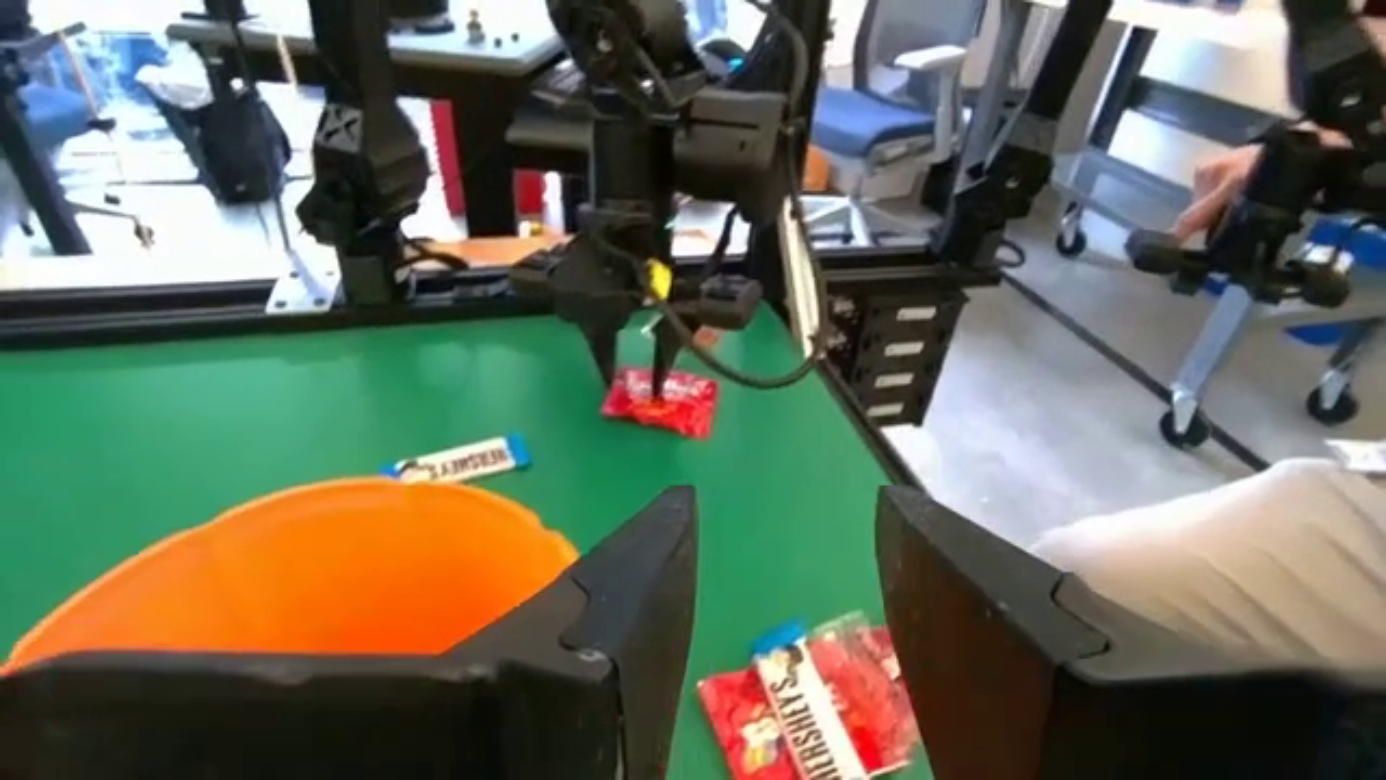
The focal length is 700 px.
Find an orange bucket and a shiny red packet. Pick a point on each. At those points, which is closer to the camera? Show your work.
Orange bucket: pixel (362, 566), depth: about 27.9 cm
Shiny red packet: pixel (681, 412), depth: about 53.1 cm
Compare the depths: 27.9 < 53.1
Closer: orange bucket
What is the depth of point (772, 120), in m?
0.43
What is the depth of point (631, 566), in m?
0.07
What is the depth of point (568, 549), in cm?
25.1
